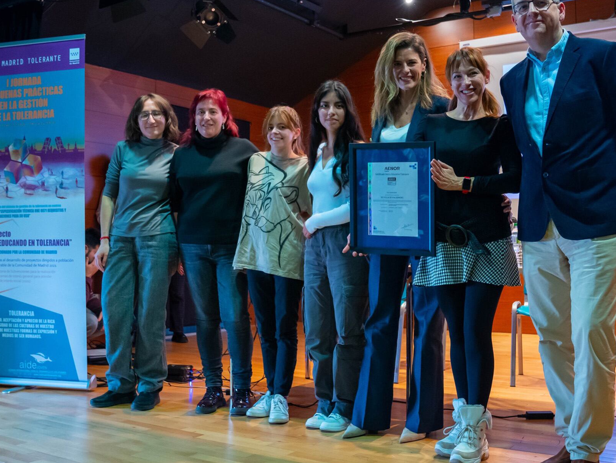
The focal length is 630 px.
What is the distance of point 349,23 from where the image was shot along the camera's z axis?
6961 millimetres

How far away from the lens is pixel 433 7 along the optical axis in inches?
279

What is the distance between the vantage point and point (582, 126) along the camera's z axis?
6.31 feet

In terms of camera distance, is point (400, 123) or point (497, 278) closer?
point (497, 278)

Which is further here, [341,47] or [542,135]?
[341,47]

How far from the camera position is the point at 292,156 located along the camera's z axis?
3100 mm

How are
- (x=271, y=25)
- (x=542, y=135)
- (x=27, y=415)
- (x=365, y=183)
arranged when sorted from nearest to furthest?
(x=542, y=135), (x=365, y=183), (x=27, y=415), (x=271, y=25)

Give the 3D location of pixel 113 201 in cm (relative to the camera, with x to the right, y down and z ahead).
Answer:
(-104, -16, 341)

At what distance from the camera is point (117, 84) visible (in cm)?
604

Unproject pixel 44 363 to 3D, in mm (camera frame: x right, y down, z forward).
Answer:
(-1544, 775, 3739)

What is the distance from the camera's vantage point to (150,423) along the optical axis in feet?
9.64

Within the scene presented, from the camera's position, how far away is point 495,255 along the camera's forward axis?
7.30 feet

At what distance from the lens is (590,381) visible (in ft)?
6.09

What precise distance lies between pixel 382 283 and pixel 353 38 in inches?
208

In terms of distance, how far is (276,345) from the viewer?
3.10m

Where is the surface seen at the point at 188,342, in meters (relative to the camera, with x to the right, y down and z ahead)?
(-1.09, 1.02, 5.82)

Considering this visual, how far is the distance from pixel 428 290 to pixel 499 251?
0.34 meters

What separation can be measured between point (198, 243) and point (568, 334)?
1777 mm

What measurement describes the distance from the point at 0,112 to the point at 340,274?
99.4 inches

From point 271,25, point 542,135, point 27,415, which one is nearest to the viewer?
point 542,135

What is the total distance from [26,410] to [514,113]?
2748mm

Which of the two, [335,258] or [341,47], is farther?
[341,47]

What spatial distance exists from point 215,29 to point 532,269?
13.5 feet
